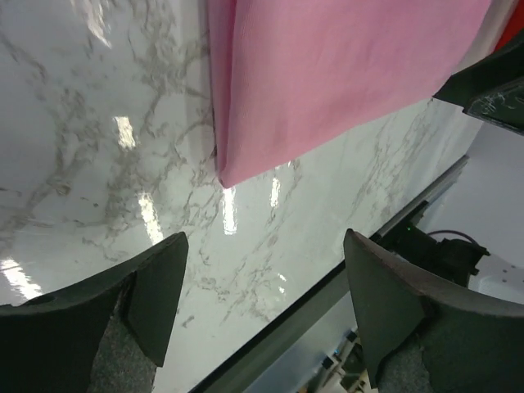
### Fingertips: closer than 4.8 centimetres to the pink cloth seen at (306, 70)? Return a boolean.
false

